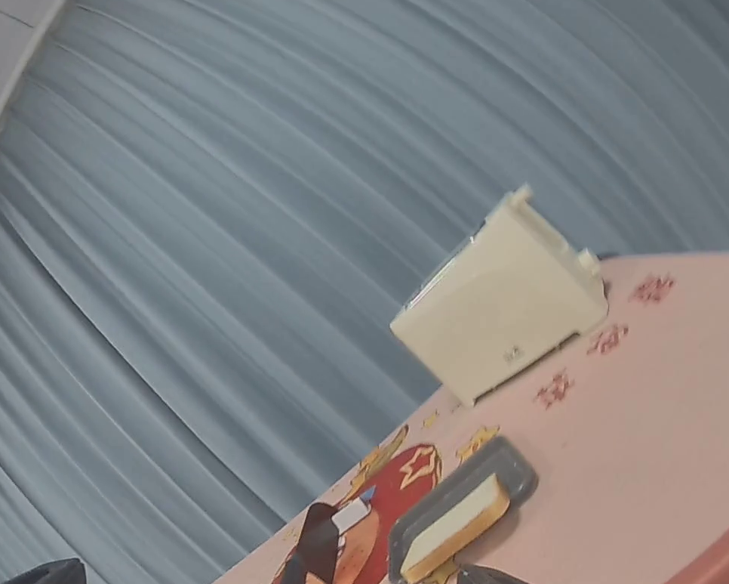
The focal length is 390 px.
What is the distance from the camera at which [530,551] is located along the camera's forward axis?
221 millimetres

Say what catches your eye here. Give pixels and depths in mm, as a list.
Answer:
- bread [456,523]: 263 mm

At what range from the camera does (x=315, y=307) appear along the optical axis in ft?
3.874

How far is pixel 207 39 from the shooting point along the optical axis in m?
1.160

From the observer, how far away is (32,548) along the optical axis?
1.389 meters

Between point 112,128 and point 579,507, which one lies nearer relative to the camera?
point 579,507

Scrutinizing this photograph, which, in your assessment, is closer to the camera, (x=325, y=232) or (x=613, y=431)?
(x=613, y=431)

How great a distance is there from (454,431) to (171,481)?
4.130 ft

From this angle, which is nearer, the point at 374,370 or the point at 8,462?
the point at 374,370

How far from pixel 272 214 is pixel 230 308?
1.061 ft

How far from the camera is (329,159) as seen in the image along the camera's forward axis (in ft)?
3.802

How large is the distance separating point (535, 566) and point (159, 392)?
1.347m

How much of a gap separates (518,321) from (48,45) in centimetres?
206.5

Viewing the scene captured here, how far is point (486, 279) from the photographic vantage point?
0.437m

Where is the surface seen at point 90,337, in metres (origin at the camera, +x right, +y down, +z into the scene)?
(-1.047, 0.139, 1.273)

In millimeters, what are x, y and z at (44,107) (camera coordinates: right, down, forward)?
(-1265, -859, 1266)

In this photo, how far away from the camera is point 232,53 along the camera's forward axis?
3.798 ft

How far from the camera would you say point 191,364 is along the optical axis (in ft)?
4.026
